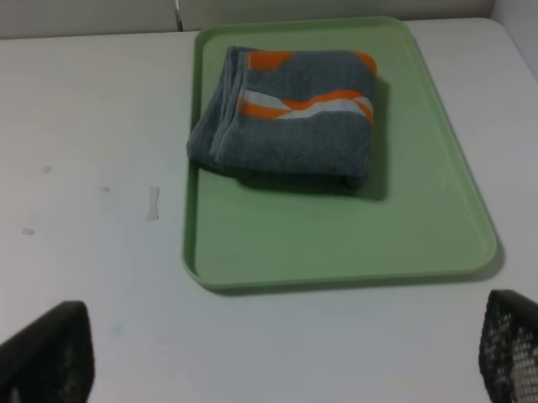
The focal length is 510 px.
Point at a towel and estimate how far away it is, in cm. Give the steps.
Pixel: (288, 112)
Edges: (209, 103), (373, 119)
Span in the image = √((373 − 209)² + (119 − 103)²) = 165 px
Real span ≈ 16.4 cm
Distance from the camera = focal length × real span ÷ span in the image = 510 × 16.4 ÷ 165 = 50.7 cm
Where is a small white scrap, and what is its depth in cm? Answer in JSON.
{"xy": [154, 191], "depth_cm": 48.5}
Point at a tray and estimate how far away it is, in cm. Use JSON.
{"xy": [417, 222], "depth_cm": 45.9}
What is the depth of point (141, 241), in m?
0.450
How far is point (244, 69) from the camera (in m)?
0.532
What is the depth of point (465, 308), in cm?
40.8
